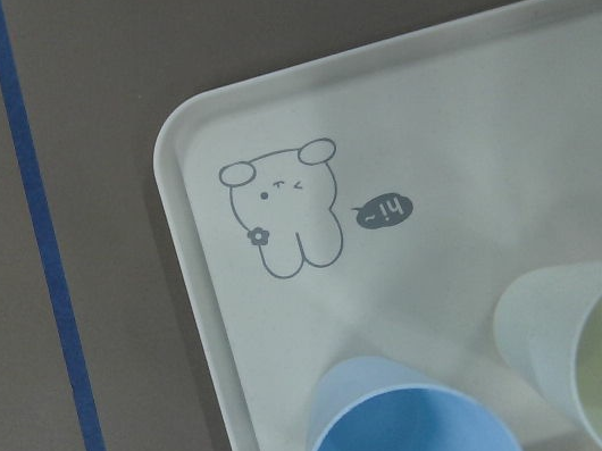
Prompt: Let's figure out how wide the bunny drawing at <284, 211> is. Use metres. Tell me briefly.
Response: That'd be about 0.049 m.

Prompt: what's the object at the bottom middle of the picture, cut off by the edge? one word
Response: cup

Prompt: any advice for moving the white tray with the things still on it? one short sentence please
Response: keep it level and move it slowly so nothing on it slides or tips.

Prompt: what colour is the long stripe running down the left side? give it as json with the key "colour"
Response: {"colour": "blue"}

